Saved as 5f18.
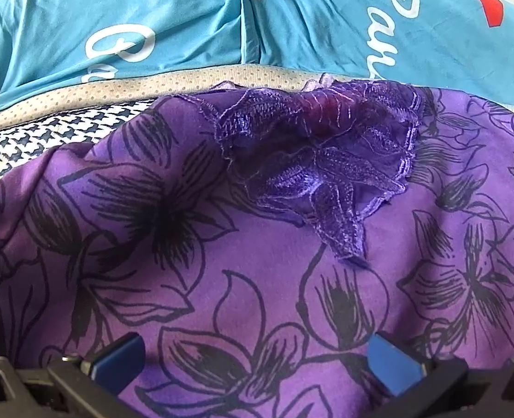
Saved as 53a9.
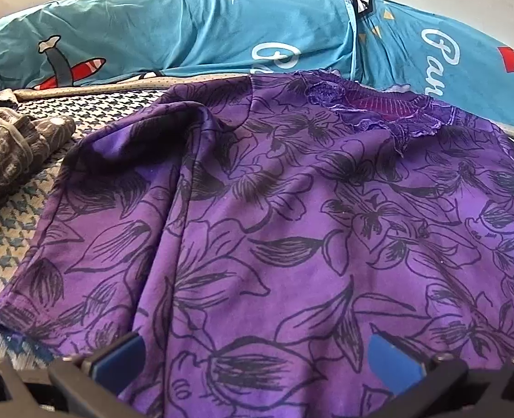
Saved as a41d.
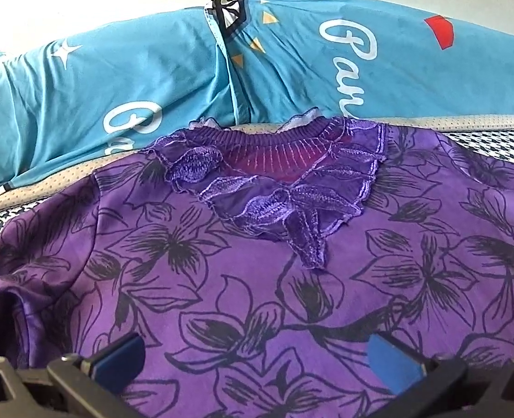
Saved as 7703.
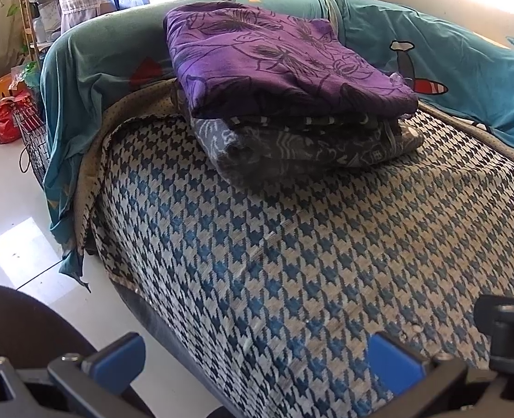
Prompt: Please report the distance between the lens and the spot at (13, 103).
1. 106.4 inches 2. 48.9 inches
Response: 2

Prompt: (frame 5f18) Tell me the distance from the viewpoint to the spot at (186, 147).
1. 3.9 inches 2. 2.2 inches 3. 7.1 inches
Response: 3

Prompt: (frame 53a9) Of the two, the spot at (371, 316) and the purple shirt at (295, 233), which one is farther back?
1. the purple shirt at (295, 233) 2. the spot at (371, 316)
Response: 1

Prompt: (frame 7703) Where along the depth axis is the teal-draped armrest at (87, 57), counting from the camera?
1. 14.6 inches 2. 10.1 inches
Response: 1

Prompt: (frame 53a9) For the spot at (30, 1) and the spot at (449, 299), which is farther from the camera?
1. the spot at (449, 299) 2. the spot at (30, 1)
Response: 2

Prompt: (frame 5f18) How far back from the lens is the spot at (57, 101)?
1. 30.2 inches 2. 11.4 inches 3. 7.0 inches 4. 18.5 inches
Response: 2

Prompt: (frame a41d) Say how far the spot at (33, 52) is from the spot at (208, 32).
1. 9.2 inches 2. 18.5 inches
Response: 1

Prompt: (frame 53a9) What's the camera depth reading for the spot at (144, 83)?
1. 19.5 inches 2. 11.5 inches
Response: 1

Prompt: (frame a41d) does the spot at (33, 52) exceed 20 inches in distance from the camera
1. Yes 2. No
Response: 2

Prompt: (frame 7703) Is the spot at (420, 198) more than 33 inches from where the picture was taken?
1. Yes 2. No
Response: 2

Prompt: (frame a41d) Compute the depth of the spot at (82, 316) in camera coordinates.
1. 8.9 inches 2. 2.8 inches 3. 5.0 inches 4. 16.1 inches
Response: 1

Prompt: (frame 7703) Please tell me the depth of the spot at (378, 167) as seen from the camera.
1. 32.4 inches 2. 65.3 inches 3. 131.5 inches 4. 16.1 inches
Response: 4

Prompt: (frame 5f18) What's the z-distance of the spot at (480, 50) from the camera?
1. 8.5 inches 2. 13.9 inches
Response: 2

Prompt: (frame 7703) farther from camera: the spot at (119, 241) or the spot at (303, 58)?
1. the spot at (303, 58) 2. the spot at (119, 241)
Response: 2

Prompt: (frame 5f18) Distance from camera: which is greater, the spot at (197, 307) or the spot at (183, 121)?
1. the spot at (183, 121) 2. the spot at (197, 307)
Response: 1

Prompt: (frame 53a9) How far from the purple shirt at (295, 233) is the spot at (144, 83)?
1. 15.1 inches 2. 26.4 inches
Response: 1

